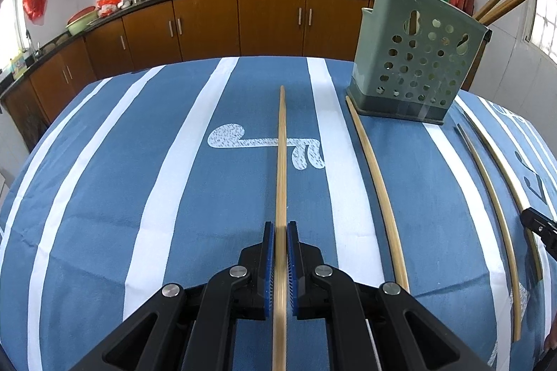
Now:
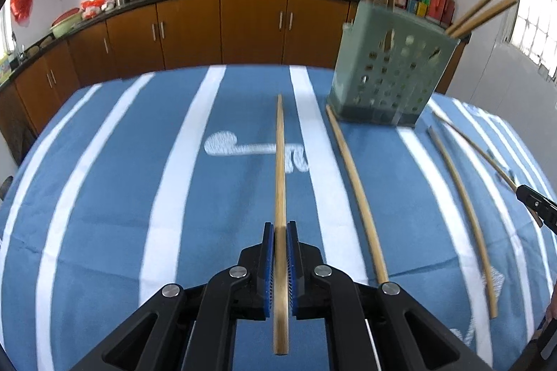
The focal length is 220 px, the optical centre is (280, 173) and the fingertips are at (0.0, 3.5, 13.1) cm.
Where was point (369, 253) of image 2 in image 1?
[392, 268]
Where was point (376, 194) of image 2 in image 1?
[401, 198]
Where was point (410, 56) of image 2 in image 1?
[437, 42]
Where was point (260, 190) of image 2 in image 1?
[266, 187]
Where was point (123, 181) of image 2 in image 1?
[120, 176]
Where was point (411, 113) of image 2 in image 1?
[439, 107]
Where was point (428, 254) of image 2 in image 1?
[456, 270]
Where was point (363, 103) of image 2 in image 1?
[387, 94]
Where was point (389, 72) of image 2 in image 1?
[414, 59]
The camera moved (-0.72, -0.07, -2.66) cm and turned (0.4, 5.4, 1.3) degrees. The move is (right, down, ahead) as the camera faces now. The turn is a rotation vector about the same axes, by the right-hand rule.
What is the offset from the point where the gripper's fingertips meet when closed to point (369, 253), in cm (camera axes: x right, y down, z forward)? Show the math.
Match in image 1: (392, 268)
Lens distortion: too large to triangulate
Depth by eye ≈ 14.6 cm
Right of the camera ≈ 6.7 cm
Down from the camera ≈ 5.9 cm
Offset = (right, down, depth) - fingertips = (6.7, 5.9, 14.6) - (0.0, 3.5, 13.1) = (6.7, 2.4, 1.5) cm
Between the fingers? no
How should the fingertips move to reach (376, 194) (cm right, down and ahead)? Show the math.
Match in image 1: (401, 198)
Lens distortion: too large to triangulate
Depth by eye ≈ 18.2 cm
Right of the camera ≈ 8.6 cm
Down from the camera ≈ 1.9 cm
Offset = (right, down, depth) - fingertips = (8.6, 1.9, 18.2) - (0.0, 3.5, 13.1) = (8.6, -1.6, 5.1) cm
Between the fingers? no
